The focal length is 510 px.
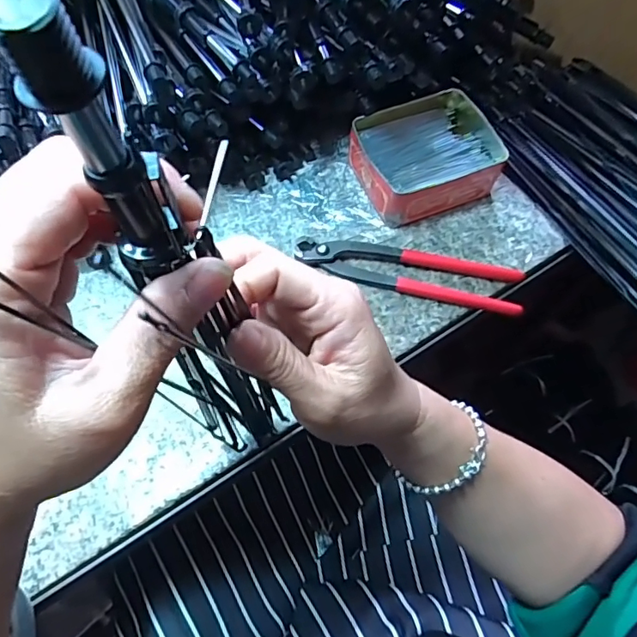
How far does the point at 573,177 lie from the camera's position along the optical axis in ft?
1.628

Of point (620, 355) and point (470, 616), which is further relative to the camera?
point (620, 355)

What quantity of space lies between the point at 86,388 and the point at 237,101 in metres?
0.336

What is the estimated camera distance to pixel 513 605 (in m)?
0.330

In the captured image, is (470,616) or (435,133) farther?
(435,133)

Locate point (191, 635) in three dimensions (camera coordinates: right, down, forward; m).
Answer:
(-0.108, 0.270, 0.436)

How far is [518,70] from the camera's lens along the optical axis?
606 millimetres

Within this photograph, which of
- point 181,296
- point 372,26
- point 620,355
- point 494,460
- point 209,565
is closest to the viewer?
point 181,296

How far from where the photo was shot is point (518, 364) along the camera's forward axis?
1095mm

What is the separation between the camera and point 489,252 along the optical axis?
467 millimetres

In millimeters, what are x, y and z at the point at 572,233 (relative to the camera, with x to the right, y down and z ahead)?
(234, -79, 473)

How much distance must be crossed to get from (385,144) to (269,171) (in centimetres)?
11.5

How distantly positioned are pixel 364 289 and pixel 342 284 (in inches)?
9.03

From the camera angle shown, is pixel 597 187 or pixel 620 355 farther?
pixel 620 355

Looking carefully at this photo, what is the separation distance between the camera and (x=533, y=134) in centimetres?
52.3

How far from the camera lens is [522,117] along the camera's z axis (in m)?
0.538

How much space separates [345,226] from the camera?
0.474 meters

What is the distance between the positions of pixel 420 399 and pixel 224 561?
0.331m

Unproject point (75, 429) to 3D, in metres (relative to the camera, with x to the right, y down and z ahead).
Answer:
(-0.066, 0.030, 0.137)

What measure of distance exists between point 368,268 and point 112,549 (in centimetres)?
29.8

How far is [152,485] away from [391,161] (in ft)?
1.134

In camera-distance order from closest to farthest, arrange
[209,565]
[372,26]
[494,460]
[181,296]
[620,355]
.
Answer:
1. [181,296]
2. [494,460]
3. [372,26]
4. [209,565]
5. [620,355]

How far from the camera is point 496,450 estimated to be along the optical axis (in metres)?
0.280
